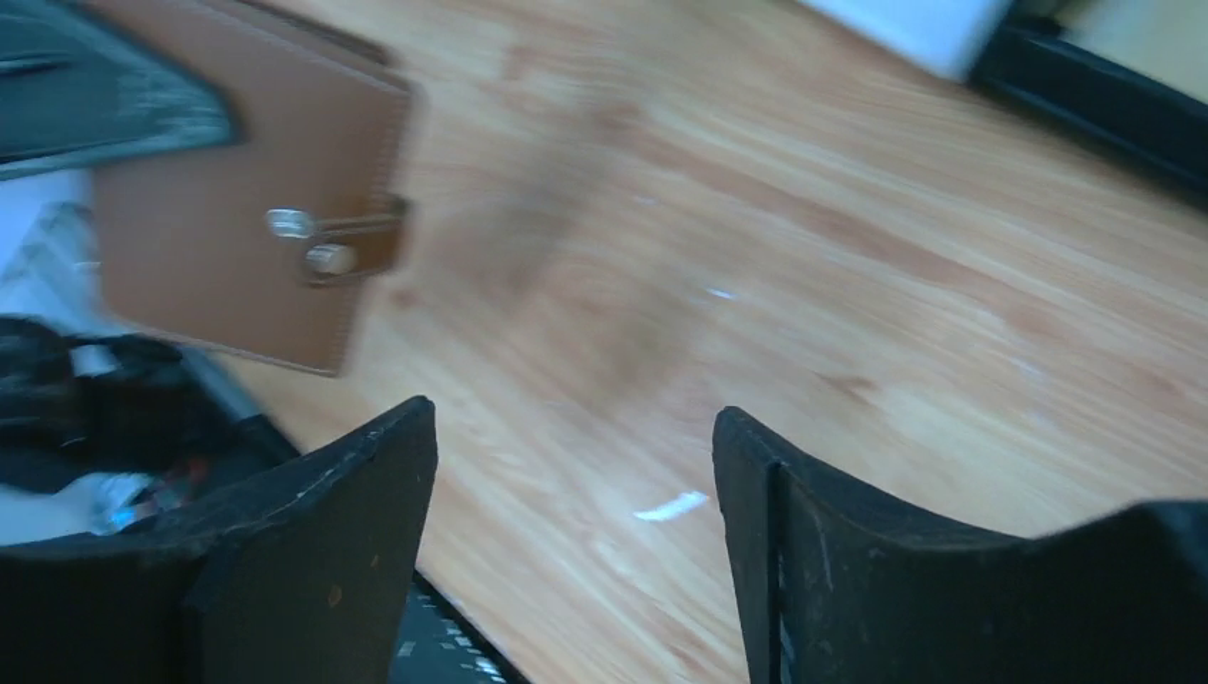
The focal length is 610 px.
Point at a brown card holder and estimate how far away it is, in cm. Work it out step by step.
Location: (250, 228)
Opposite edges: (95, 173), (393, 195)
Size in the image = √((393 − 95)² + (195 − 173)²) = 299 px
Actual size ≈ 7.8 cm
Depth = focal length × actual size / size in the image = 610 × 7.8 / 299 = 15.9 cm
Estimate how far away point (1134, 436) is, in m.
0.230
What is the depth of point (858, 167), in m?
0.292
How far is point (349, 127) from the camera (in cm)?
16.3
